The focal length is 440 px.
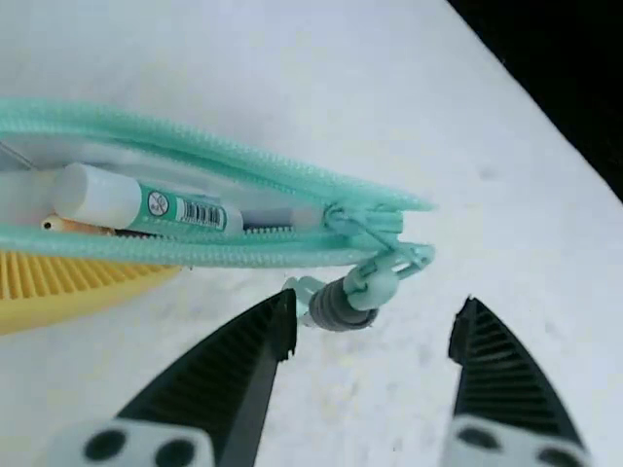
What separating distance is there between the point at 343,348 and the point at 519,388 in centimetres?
21.4

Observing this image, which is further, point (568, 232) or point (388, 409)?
point (568, 232)

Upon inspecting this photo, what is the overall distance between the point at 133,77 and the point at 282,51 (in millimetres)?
118

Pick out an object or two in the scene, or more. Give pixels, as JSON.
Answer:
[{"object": "pouch", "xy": [196, 161]}]

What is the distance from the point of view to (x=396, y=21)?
40.3 centimetres

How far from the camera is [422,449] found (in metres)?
0.293

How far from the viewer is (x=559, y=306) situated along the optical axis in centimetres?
35.6

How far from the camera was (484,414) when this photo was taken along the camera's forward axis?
85mm

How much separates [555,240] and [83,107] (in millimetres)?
380

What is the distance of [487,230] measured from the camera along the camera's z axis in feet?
1.181

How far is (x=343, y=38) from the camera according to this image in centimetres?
38.1

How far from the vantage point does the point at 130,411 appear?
0.084m

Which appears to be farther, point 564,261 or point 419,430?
point 564,261

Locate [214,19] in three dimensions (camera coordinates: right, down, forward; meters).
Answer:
(-0.085, -0.171, 0.352)

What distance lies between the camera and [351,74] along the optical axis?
372mm

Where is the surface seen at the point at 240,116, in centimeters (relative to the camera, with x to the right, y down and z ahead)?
(-6.1, -8.9, 33.2)

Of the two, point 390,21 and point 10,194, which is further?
point 390,21

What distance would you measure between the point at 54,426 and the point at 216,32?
0.294 metres
